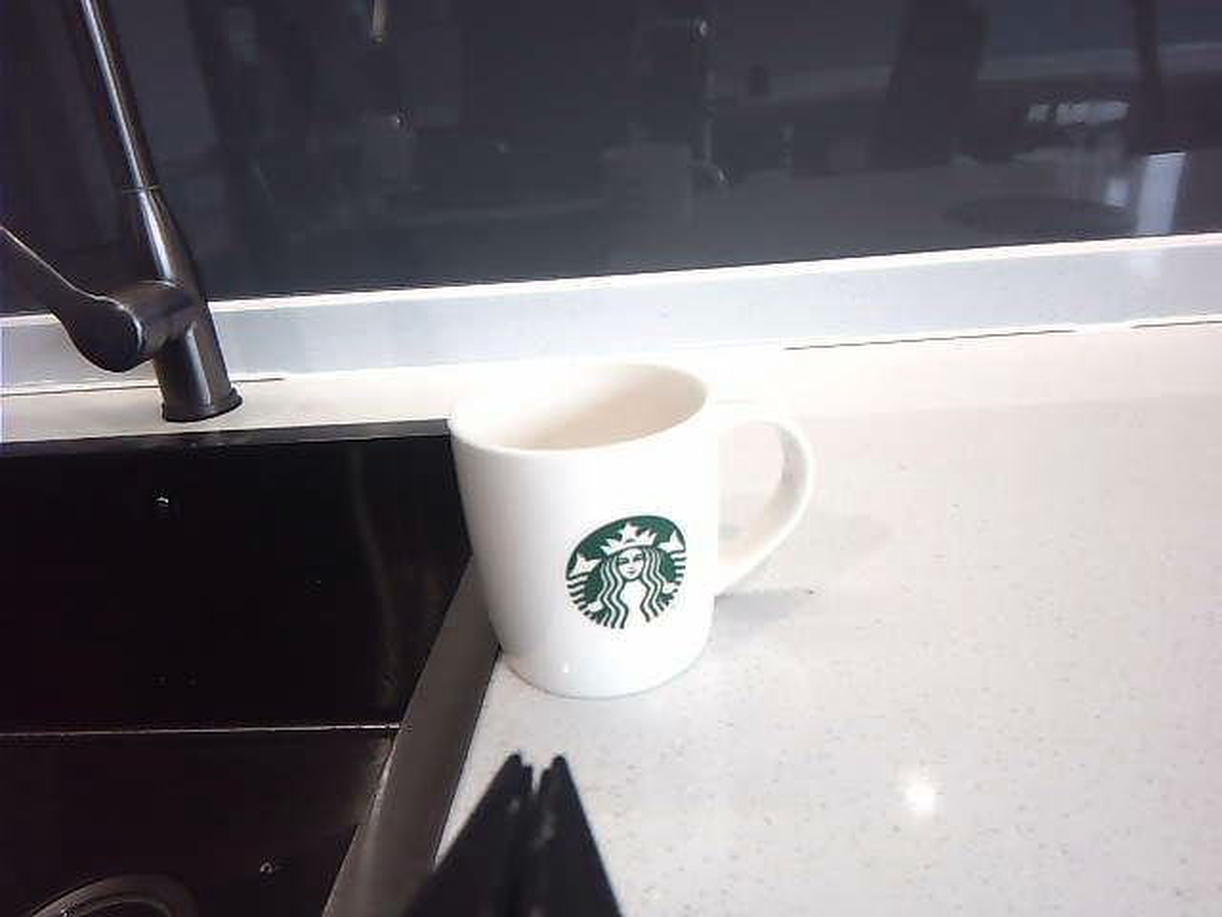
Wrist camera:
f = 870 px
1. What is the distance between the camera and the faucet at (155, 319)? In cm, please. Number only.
50.2
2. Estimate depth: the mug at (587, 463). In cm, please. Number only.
24.1
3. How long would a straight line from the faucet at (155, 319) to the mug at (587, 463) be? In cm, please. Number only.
37.6
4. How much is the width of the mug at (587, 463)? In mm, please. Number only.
119
